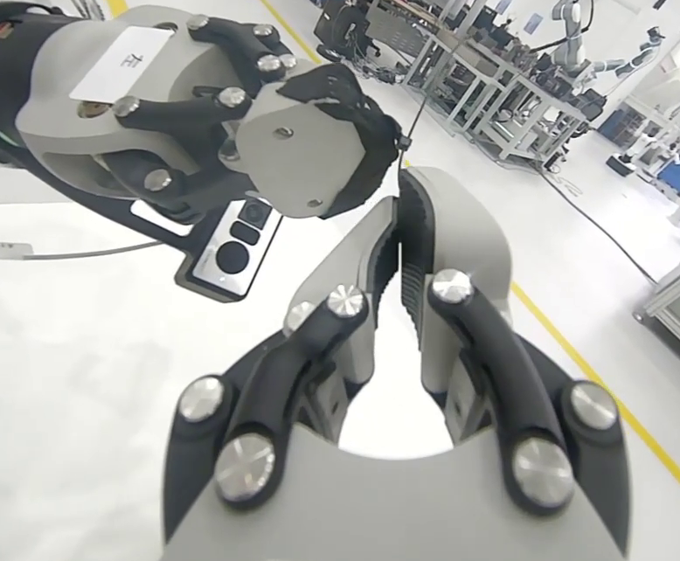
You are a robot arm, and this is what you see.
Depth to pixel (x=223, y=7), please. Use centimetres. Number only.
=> 293.4
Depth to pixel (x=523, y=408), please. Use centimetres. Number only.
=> 6.7
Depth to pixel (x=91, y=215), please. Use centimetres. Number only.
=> 44.7
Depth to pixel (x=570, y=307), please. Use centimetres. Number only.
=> 232.9
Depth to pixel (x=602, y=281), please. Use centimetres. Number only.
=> 287.0
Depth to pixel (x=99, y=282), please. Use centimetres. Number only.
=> 41.0
